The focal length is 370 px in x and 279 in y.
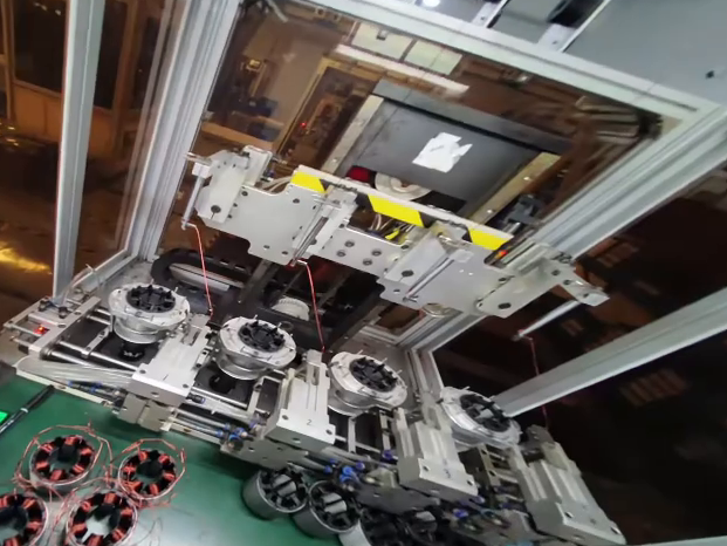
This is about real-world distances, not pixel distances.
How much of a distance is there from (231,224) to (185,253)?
0.40 metres

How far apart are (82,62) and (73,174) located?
200 millimetres

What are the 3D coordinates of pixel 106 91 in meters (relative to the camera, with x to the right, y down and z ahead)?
(-1.817, -1.811, 2.399)

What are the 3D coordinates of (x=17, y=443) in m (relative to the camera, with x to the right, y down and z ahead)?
(-0.382, 0.264, 0.296)

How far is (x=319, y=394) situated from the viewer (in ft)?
1.34

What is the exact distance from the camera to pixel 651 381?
3423 mm

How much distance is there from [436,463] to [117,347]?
443mm

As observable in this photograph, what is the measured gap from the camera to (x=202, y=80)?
753mm

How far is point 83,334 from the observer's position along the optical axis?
485 millimetres

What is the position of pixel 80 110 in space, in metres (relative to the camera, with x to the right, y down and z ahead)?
(-0.383, -0.313, 0.445)

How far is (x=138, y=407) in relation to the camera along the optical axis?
1.098 ft

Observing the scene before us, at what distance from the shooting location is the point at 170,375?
0.32 metres

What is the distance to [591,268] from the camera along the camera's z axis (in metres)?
4.45

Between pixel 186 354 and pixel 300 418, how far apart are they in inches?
5.83

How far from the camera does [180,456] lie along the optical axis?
1.163 ft

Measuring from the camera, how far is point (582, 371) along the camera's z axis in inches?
33.76
